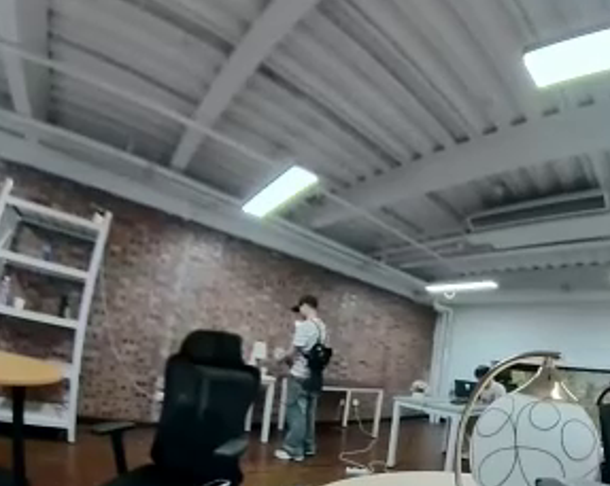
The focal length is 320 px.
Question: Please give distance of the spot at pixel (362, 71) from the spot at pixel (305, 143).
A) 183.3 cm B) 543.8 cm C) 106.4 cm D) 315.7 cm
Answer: C

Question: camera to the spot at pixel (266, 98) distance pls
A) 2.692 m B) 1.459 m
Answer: A

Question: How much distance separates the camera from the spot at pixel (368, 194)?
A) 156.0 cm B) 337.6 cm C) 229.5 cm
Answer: B

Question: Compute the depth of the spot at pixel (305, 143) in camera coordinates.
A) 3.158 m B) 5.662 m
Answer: A

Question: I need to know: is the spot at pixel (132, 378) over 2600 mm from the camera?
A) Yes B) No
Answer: A

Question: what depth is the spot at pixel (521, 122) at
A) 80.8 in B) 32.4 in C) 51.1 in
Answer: A

